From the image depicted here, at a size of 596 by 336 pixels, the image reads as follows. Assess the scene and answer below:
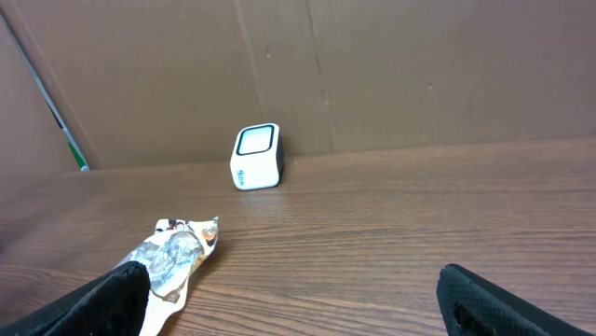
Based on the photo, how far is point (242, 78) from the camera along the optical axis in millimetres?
654

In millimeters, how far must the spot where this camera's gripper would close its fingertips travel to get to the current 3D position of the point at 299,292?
258

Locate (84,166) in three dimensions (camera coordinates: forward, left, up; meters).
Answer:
(1.005, 0.708, 0.001)

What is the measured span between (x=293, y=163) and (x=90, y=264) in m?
0.398

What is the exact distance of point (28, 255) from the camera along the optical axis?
0.534 m

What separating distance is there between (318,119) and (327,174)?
0.435 feet

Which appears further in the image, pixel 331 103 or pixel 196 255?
pixel 331 103

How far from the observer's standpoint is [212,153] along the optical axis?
781 millimetres

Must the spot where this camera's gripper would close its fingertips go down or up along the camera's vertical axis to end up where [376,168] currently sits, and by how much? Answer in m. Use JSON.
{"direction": "up", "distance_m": 0.032}

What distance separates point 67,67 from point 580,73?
113.2 centimetres

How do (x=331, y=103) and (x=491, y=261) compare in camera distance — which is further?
(x=331, y=103)

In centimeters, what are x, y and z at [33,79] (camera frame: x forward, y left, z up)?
(92.5, 80.9, 26.9)

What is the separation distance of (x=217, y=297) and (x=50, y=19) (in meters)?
0.848

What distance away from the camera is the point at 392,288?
1.016 ft

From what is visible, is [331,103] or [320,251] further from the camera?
[331,103]

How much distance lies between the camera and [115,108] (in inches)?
32.63

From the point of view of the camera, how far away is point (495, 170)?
1.524 feet

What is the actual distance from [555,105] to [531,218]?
0.859 ft

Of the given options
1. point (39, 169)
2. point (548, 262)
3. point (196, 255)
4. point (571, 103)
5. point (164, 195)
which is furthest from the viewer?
point (39, 169)

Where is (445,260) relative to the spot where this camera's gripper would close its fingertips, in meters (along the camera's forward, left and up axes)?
(0.233, -0.164, -0.068)

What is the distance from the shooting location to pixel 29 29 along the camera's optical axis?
800mm

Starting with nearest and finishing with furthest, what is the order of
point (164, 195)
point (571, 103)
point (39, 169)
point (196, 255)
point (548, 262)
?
point (548, 262) < point (196, 255) < point (571, 103) < point (164, 195) < point (39, 169)

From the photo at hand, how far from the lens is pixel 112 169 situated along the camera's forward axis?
0.899 m

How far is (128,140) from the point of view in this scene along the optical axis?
2.854ft

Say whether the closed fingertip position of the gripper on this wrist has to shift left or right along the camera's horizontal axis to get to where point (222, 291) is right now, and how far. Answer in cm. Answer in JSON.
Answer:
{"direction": "left", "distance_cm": 8.7}

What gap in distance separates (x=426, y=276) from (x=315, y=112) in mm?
406

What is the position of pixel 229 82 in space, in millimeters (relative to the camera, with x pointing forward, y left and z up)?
(669, 146, 186)
